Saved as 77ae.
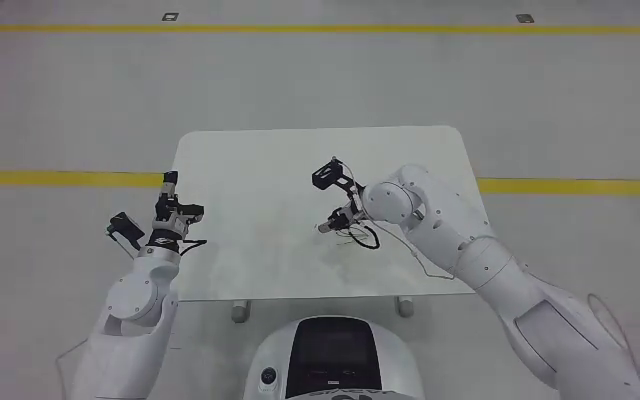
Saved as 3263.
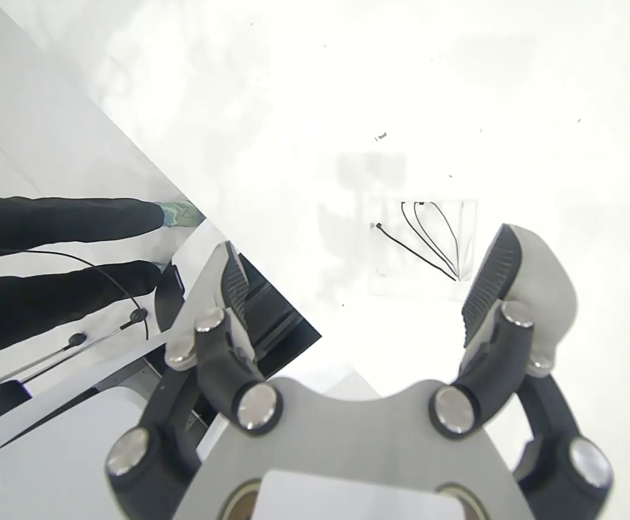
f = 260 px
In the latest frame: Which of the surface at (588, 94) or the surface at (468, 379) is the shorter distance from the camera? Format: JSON {"result": "surface at (468, 379)"}
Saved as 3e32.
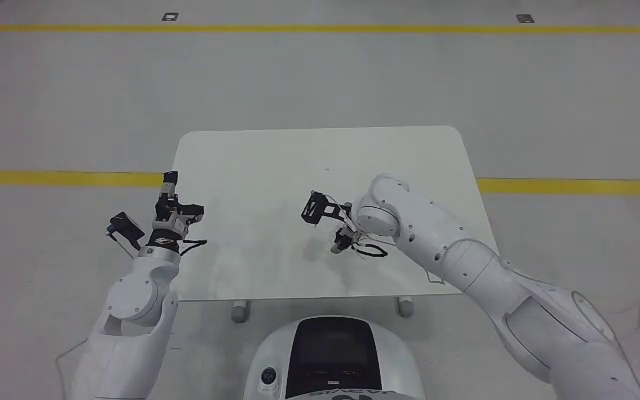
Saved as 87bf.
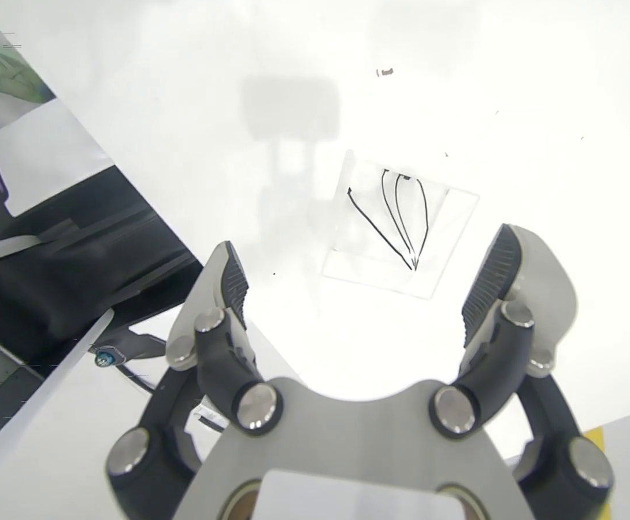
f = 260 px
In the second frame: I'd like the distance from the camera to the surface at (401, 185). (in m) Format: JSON {"result_m": 0.241}
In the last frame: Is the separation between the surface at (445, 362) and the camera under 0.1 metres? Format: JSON {"result": false}
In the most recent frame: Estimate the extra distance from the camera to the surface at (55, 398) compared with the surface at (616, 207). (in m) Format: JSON {"result_m": 1.184}
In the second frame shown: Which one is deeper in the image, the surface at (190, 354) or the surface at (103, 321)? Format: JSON {"result": "surface at (103, 321)"}
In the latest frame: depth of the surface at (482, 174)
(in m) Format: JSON {"result_m": 0.187}
